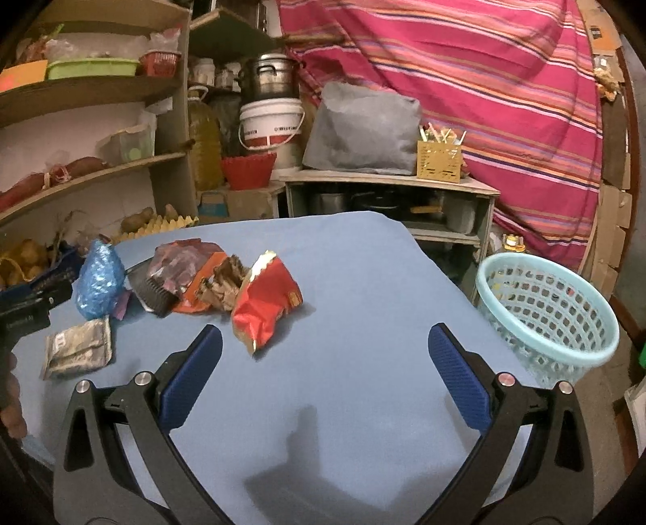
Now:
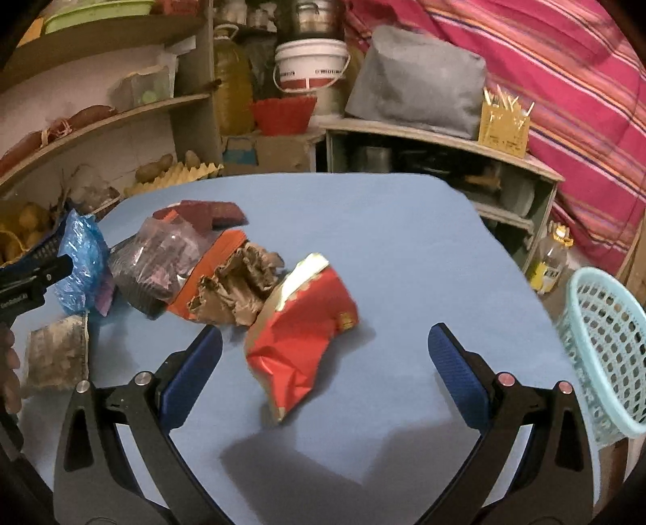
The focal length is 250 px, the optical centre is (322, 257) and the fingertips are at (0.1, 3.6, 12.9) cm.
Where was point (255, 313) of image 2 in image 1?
[237, 294]
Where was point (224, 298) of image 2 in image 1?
[216, 293]
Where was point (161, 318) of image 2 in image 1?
[168, 317]
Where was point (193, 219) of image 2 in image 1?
[193, 245]
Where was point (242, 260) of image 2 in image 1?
[228, 262]
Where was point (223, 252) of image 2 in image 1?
[215, 263]
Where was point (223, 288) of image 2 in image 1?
[216, 285]
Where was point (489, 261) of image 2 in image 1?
[421, 269]
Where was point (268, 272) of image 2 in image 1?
[244, 269]
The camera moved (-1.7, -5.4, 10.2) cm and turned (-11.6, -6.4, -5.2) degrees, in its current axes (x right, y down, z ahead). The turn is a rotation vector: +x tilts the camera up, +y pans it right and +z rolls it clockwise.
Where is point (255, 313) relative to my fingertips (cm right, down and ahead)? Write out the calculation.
Same point in image 1: (237, 294)
Lens distortion: small
Without the rotation = (237, 294) rotated by (11.6, 6.4, 5.2) degrees = (267, 236)
Parallax in y = 236 − 313 = -77 px
Pixels from centre = 236 − 257 = -21 px
Depth = (focal length × move down − pixels from centre × move ahead) / parallax = (250 × (-5.4) − (-21) × 10.2) / (-77) = (-1350 − (-214.2)) / (-77) = -1135.8 / (-77) = 14.8 cm
Right of the camera ≈ -4.1 cm
Down from the camera ≈ 3.5 cm
From the fingertips = (right, down, depth) − fingertips = (-4.1, 3.5, 14.8) − (0.1, 3.6, 12.9) = (-4.2, -0.1, 1.9) cm
Between the fingers? no
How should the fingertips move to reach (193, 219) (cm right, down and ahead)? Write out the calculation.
Same point in image 1: (193, 245)
Lens distortion: too large to triangulate
Depth ≈ 24.8 cm
Right of the camera ≈ -14.3 cm
Down from the camera ≈ -4.2 cm
From the fingertips = (right, down, depth) − fingertips = (-14.3, -4.2, 24.8) − (0.1, 3.6, 12.9) = (-14.4, -7.8, 11.9) cm
Between the fingers? no
